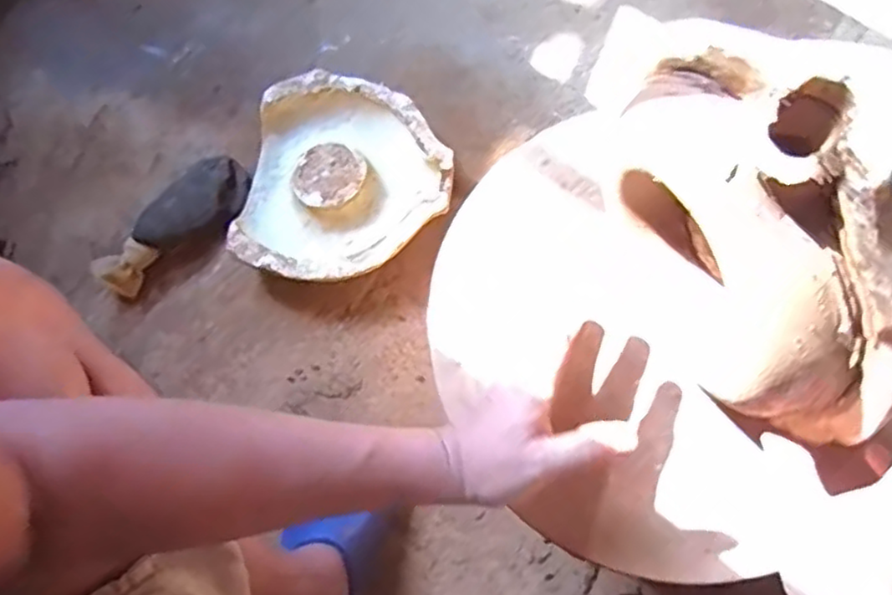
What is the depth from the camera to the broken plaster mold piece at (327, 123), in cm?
89.4
